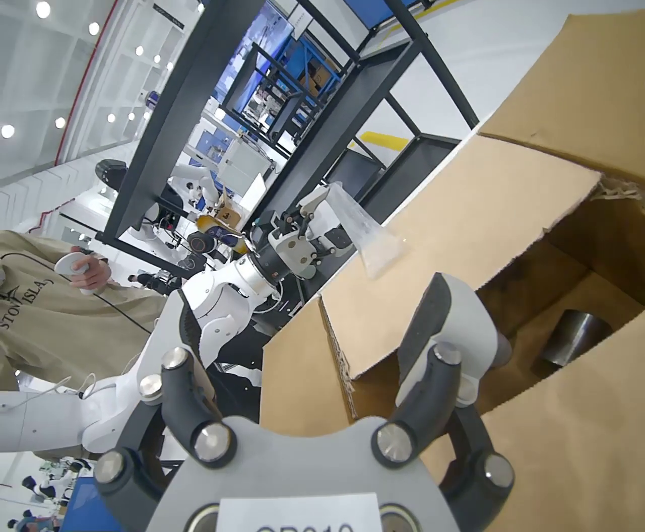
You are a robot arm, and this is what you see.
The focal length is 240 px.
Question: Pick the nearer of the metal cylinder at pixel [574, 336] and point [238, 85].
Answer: The metal cylinder at pixel [574, 336].

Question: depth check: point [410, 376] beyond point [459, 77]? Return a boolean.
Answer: False

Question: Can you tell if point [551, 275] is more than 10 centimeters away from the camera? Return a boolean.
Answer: True

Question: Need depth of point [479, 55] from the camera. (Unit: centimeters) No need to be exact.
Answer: 143 centimeters.

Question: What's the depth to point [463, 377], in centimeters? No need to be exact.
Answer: 8 centimeters.

